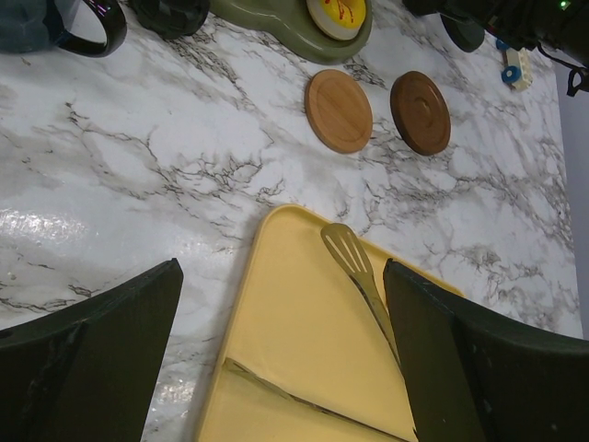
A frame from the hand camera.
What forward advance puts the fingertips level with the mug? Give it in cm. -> ~13.5 centimetres
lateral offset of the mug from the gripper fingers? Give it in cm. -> 14.2 centimetres to the left
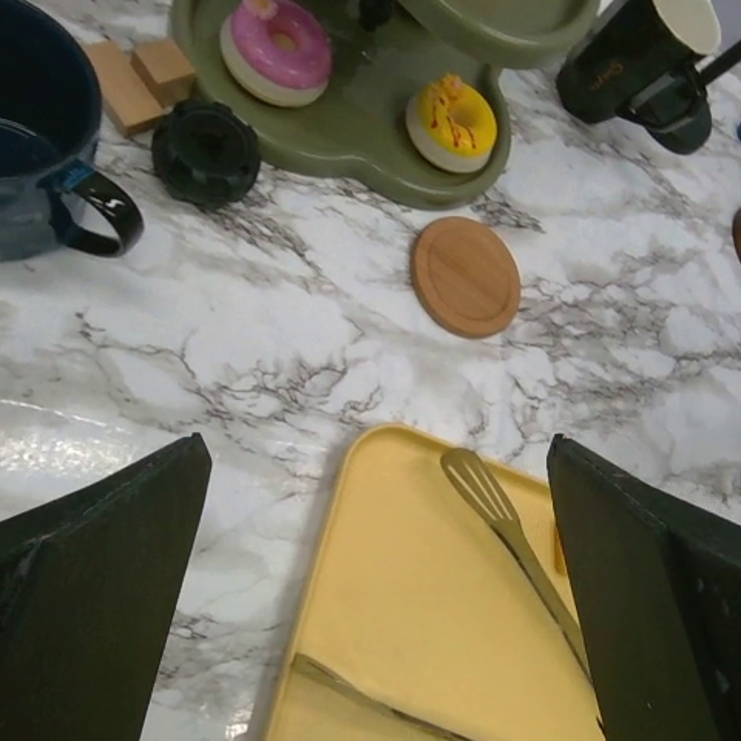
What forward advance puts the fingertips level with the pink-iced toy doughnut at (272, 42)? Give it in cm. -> ~30.7 centimetres
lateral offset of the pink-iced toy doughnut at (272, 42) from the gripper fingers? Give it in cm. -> 7.2 centimetres to the left
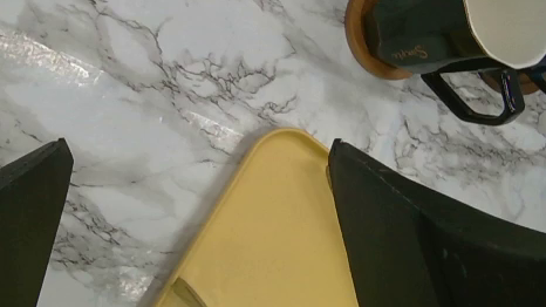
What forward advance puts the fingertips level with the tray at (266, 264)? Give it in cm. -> ~4.0 centimetres
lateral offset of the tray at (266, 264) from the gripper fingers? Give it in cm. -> 4.2 centimetres to the right
